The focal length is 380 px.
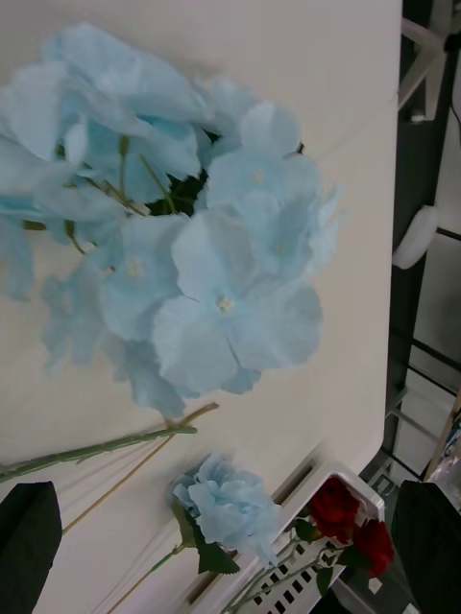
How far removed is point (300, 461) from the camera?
0.60 meters

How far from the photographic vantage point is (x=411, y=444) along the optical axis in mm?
3970

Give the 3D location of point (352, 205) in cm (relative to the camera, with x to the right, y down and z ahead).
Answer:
(11.7, -9.6, 35.2)

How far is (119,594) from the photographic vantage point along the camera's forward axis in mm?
423

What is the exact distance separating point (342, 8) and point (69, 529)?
43.4cm

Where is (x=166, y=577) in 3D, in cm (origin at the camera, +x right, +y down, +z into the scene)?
(-8.0, 35.1, 48.4)

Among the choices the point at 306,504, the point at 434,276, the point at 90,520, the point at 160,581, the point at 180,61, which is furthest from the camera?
the point at 434,276

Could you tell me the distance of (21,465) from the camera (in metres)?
0.25

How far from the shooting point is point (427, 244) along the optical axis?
2128mm

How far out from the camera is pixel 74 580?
13.83 inches

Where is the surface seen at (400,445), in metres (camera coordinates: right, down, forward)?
(1.932, 1.563, 4.212)

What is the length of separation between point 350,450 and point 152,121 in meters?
0.77

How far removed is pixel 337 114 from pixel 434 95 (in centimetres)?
153.4

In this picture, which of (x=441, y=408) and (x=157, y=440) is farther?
(x=441, y=408)

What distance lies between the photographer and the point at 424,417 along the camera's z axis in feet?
11.89

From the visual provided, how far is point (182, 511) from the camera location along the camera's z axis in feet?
1.23

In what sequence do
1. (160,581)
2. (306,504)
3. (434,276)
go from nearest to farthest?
1. (160,581)
2. (306,504)
3. (434,276)

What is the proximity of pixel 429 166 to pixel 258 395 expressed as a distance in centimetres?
194.6

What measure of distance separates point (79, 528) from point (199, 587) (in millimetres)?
372

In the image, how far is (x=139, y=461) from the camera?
32.8cm

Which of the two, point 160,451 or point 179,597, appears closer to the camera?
point 160,451

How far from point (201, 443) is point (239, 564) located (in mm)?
315
